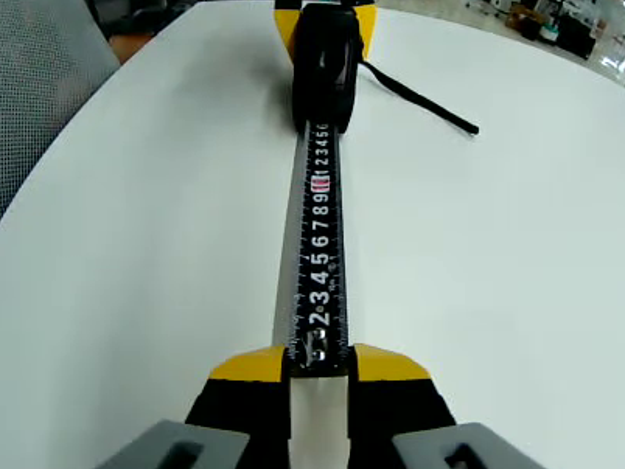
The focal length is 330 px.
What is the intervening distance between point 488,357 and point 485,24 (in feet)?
13.947

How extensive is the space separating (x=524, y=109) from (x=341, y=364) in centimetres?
36.4

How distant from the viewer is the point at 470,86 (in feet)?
1.056

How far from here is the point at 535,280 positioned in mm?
174

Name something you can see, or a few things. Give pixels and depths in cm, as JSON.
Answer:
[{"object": "blade", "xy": [319, 260], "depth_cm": 15.2}, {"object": "case", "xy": [327, 78], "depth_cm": 20.3}]

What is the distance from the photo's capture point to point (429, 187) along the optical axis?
8.50 inches

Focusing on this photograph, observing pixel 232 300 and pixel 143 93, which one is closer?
pixel 232 300

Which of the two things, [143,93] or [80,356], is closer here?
[80,356]

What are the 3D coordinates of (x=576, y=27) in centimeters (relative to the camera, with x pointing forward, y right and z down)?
(266.6, 360.4, -267.4)

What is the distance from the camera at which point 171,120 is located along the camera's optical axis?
0.795 feet

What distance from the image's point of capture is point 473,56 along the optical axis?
1.283 feet

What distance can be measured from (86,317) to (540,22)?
5.004 m

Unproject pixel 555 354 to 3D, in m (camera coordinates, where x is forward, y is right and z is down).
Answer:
(0.144, 0.139, 0.076)

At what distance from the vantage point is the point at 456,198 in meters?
0.211

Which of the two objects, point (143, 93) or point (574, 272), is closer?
point (574, 272)

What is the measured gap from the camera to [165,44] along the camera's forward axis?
0.342 m

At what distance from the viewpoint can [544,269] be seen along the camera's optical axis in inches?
7.03

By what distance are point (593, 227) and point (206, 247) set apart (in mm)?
297
